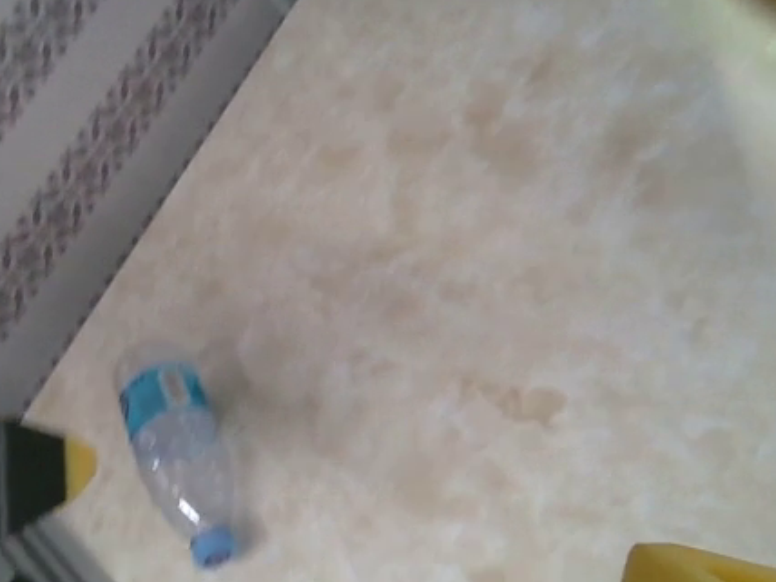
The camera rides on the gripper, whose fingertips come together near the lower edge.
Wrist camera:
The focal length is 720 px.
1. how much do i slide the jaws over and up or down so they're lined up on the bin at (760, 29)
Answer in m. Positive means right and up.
[+0.105, +0.060]
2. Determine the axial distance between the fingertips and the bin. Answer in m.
0.102
